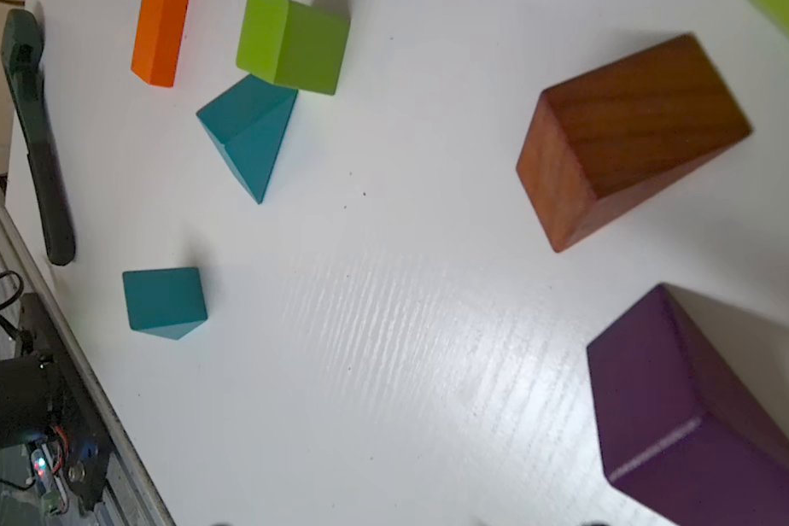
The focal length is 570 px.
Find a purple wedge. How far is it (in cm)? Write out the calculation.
Pixel: (705, 427)
Edges: (624, 494), (751, 391)
Span in the image = sqrt((751 - 624)^2 + (494 - 391)^2) = 164 px
Actual span ≈ 3.6 cm
Distance from the camera = focal length * actual span / span in the image = 570 * 3.6 / 164 = 12.5 cm
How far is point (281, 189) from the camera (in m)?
0.256
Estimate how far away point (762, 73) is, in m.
0.133
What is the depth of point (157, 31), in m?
0.312
